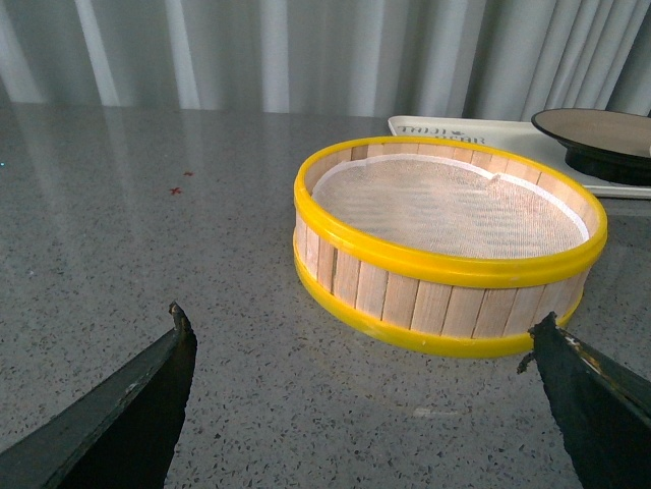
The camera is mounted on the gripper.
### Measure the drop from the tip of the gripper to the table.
approx. 4 inches

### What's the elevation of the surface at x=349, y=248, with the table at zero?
approx. 2 inches

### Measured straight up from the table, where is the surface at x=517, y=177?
approx. 2 inches

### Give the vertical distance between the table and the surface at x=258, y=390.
approx. 0 inches

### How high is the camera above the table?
approx. 7 inches

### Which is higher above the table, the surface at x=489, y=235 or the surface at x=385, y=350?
the surface at x=489, y=235

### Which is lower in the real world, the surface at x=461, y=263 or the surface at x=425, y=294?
the surface at x=425, y=294

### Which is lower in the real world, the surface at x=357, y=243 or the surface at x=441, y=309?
the surface at x=441, y=309

